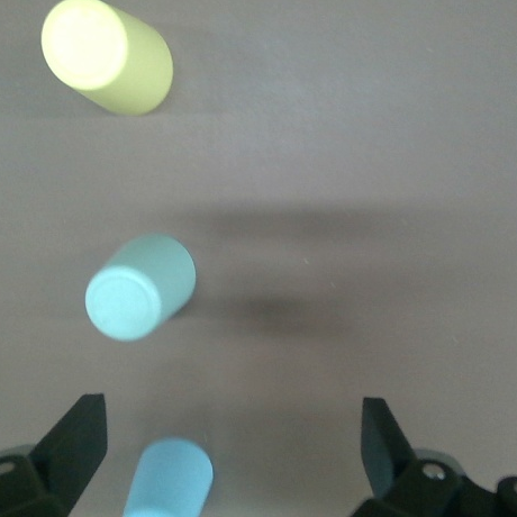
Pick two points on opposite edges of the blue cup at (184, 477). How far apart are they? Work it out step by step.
Physical size ≈ 7.6 cm
Edges: (134, 477), (212, 477)
Apparent size = 212 - 134 = 78 px
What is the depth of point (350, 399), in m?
0.412
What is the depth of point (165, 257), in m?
0.347
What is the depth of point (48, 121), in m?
0.367
